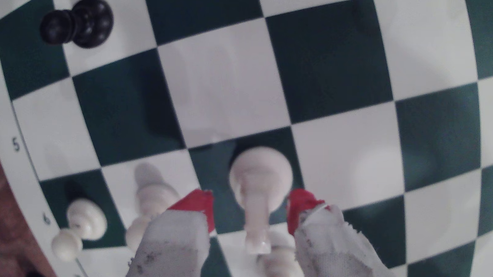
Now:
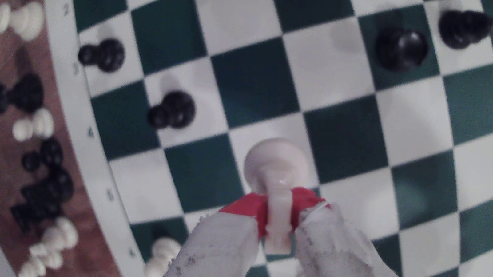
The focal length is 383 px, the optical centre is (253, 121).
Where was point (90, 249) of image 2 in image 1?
[4, 214]
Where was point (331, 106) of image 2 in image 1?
[308, 9]
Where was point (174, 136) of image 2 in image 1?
[85, 58]
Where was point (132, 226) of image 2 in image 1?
[42, 183]
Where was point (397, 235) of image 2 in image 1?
[402, 197]
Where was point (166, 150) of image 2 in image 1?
[75, 78]
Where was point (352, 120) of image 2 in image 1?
[340, 31]
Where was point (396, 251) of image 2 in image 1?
[400, 218]
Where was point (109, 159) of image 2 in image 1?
[12, 98]
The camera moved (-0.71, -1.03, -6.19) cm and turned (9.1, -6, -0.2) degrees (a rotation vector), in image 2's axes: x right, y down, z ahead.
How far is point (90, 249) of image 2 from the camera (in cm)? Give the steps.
Match in image 1: (4, 214)
Lens distortion: too large to triangulate
Depth ≈ 21.9 cm
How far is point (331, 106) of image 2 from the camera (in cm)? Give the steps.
Match in image 1: (308, 9)
Lens distortion: too large to triangulate
Depth ≈ 18.3 cm
